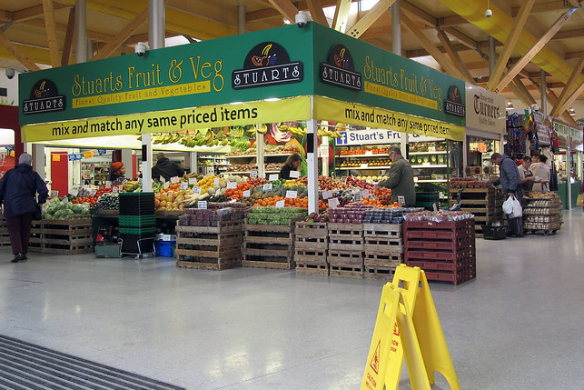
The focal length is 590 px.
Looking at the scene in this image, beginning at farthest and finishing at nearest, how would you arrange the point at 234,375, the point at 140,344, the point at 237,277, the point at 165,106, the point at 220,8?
the point at 220,8 → the point at 165,106 → the point at 237,277 → the point at 140,344 → the point at 234,375

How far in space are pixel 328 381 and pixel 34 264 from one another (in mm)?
6661

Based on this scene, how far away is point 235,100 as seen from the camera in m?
8.70

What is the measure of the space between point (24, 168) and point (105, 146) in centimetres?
484

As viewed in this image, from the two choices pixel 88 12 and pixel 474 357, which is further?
pixel 88 12

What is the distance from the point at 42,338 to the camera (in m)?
4.70

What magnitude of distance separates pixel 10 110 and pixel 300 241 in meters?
10.7

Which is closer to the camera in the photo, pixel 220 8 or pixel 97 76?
pixel 97 76

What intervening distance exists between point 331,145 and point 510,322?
366 inches

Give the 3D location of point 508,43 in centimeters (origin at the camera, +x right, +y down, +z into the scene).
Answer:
(541, -381, 1476)

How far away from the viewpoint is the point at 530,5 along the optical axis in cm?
1401

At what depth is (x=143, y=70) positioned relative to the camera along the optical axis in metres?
9.76

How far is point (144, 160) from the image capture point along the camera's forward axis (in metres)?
9.93

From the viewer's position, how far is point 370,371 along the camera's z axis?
2.84 m

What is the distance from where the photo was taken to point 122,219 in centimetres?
950

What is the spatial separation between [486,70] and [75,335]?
25.0 meters

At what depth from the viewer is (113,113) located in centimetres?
1010

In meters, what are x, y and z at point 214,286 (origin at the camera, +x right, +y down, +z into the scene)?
(-0.89, 1.05, 6.81)

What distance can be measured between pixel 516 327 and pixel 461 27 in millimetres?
16645

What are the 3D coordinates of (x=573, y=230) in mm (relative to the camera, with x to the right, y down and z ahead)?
(6387, 794, 13559)

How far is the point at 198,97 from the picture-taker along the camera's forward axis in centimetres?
912

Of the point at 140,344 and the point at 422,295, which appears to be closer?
the point at 422,295

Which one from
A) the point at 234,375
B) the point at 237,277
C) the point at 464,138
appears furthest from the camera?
the point at 464,138
